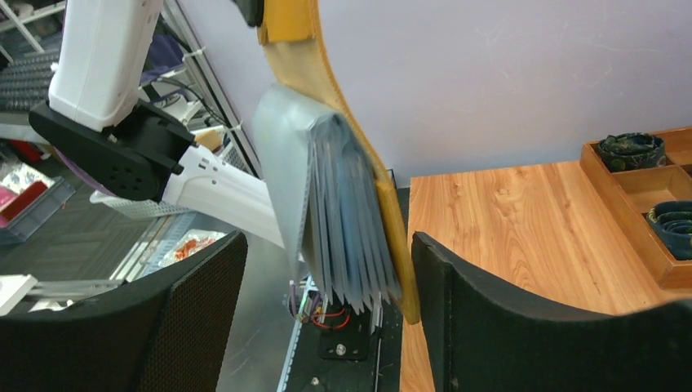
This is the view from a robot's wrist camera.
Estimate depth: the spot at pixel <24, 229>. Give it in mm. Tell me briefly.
2769 millimetres, roughly.
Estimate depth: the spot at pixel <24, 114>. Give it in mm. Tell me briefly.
510 millimetres, roughly.
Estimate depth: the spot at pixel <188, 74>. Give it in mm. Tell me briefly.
647 millimetres, roughly.
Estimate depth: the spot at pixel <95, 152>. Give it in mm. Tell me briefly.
327 millimetres, roughly.
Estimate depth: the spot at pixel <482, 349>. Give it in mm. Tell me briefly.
75 millimetres, roughly.
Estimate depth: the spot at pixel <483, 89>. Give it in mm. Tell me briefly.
606 millimetres, roughly.
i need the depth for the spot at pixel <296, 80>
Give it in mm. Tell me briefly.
Close to 116 millimetres.
